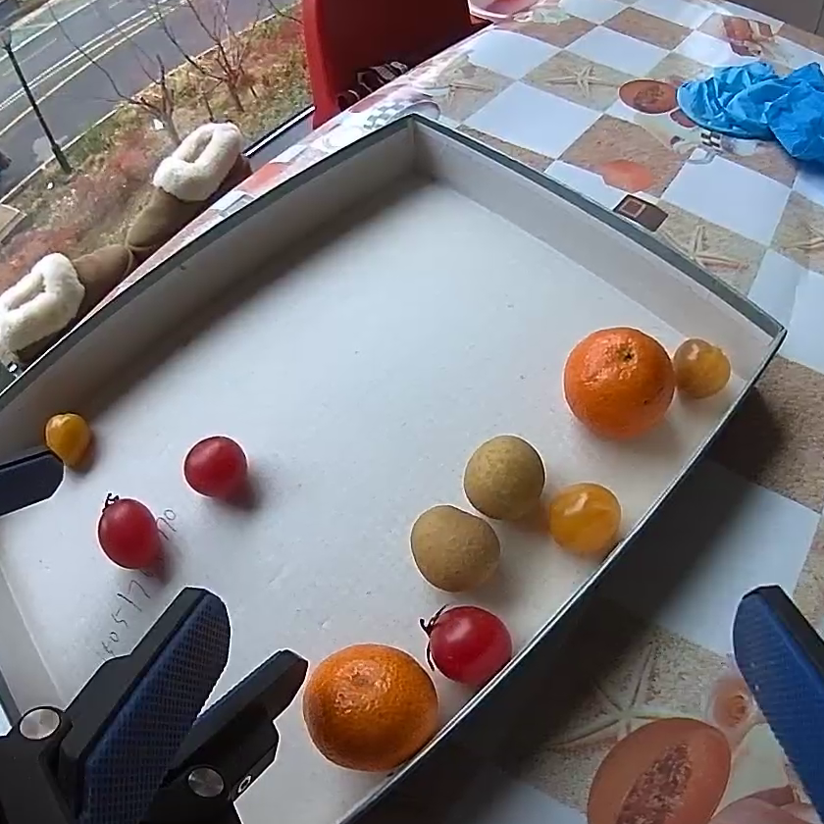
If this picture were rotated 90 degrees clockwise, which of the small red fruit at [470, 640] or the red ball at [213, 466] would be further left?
The small red fruit

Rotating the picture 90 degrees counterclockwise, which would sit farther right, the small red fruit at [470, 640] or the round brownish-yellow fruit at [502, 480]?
The small red fruit

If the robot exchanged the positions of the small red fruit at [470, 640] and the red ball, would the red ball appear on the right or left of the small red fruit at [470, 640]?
Right

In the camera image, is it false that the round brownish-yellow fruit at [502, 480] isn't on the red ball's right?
Yes

